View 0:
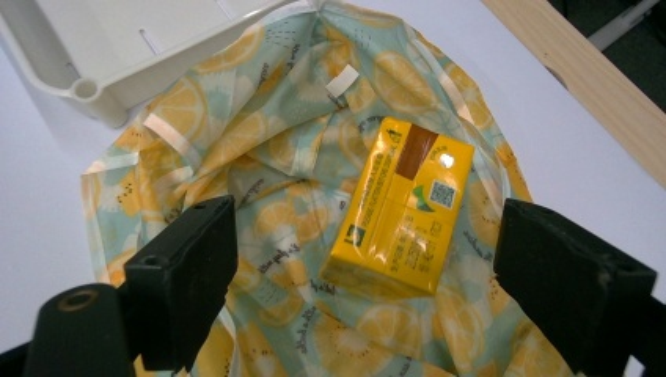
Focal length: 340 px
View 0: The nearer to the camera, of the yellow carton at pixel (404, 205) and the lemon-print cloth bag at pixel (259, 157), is the yellow carton.
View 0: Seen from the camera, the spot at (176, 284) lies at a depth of 6.5 centimetres.
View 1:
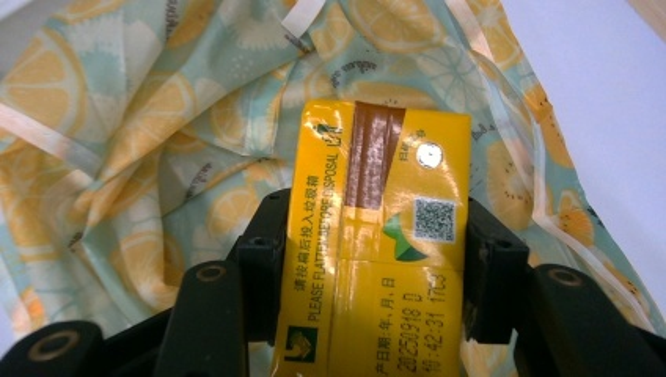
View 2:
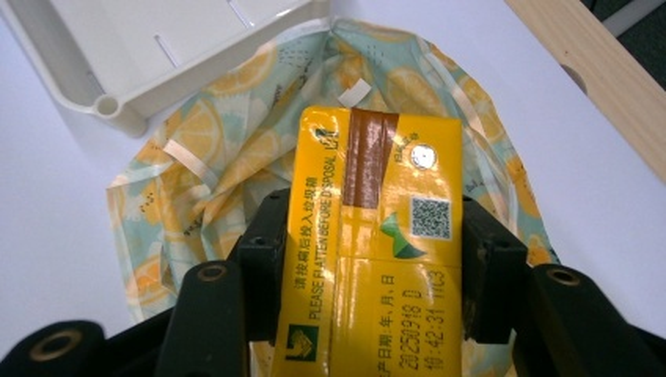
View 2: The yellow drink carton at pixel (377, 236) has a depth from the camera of 8.0 centimetres.
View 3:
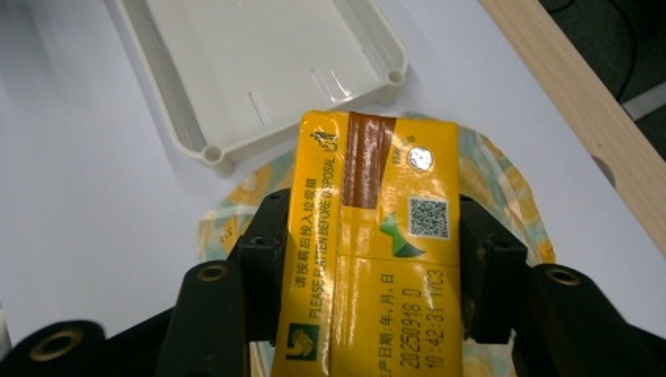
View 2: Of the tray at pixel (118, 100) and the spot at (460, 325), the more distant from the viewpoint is the tray at pixel (118, 100).
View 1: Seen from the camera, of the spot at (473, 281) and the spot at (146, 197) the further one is the spot at (146, 197).
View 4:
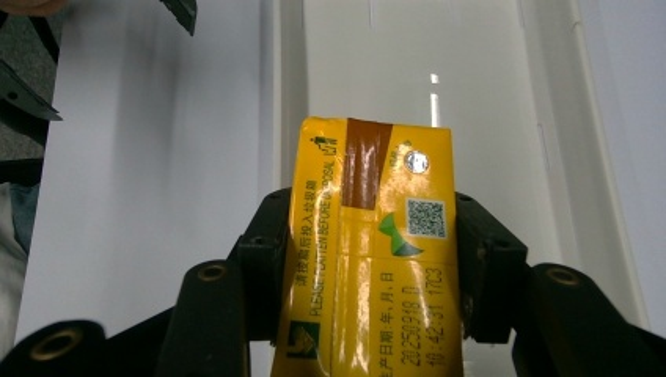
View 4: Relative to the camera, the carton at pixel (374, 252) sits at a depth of 7.9 centimetres.
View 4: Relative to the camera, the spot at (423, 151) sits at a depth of 8.8 centimetres.
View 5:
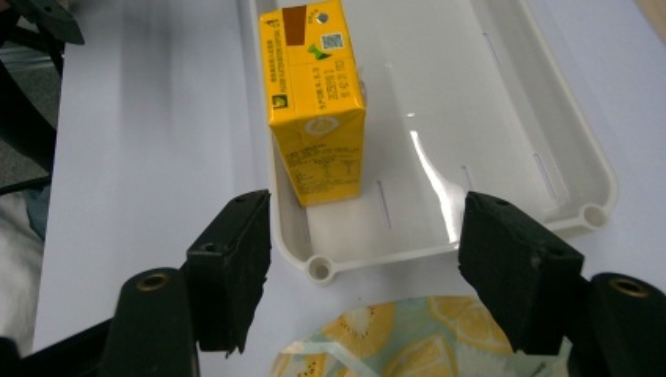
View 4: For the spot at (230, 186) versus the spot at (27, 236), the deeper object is the spot at (27, 236).
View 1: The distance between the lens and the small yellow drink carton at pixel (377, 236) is 8.0 centimetres.
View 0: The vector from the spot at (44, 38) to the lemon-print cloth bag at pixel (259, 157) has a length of 18.0 centimetres.
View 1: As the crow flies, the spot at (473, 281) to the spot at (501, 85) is 12.3 centimetres.
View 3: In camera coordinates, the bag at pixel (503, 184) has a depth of 26.7 centimetres.
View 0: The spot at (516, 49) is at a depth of 30.1 centimetres.
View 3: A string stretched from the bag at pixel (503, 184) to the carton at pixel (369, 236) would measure 22.5 centimetres.
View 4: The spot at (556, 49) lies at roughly 25.2 centimetres from the camera.
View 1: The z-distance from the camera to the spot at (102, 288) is 12.6 centimetres.
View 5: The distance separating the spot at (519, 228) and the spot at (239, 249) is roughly 6.3 centimetres.
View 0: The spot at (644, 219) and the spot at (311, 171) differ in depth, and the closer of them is the spot at (311, 171).
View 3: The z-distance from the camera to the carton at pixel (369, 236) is 8.1 centimetres.
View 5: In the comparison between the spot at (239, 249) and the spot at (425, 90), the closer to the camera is the spot at (239, 249).
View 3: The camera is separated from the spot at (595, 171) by 32.4 centimetres.
